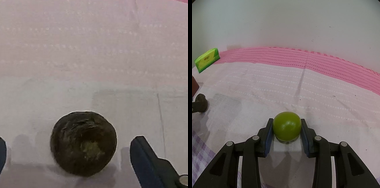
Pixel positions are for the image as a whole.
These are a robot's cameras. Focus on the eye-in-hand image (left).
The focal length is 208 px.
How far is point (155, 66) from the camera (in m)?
0.17
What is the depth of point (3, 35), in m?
0.18
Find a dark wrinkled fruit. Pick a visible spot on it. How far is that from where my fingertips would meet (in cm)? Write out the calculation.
Where the fingertips would meet: pixel (68, 138), depth ≈ 13.1 cm
Dark wrinkled fruit: pixel (84, 143), depth ≈ 11.3 cm
Ahead = object depth - fingertip depth = 11.3 - 13.1 = -1.8 cm
Right of the fingertips ≈ 0.9 cm
Down from the fingertips ≈ -0.3 cm
Straight-line distance = √(ahead² + right² + down²) = √((-1.8)² + 0.9² + (-0.3)²) = 2.0 cm
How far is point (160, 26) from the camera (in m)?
0.19
